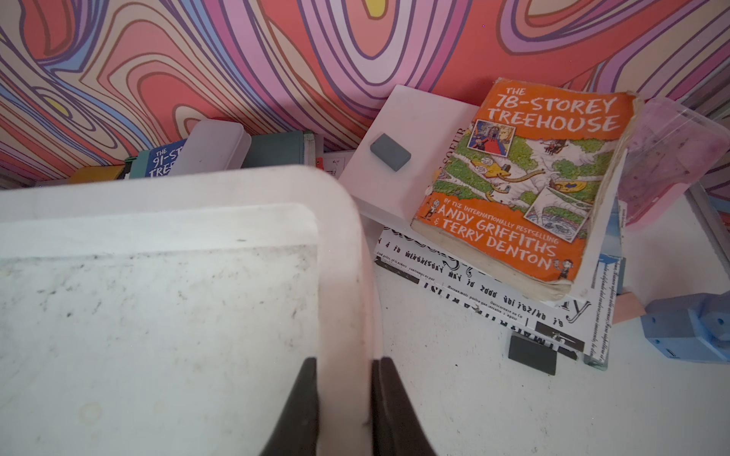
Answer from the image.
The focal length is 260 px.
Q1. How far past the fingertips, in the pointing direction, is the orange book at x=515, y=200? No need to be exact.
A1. 0.16 m.

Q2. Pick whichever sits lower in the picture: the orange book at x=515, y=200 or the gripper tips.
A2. The gripper tips.

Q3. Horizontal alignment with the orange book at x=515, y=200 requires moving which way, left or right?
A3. Right.

